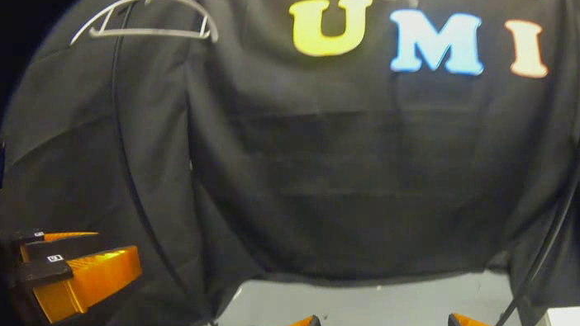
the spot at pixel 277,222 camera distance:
1.18 m.
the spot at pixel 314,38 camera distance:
0.98 m.
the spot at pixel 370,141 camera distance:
0.96 m.
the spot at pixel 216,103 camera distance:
1.14 m.
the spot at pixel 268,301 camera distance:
1.13 m.
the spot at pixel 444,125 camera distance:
0.86 m.
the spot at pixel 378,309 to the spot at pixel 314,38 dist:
1.35 m.
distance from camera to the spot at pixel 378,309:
0.97 m.
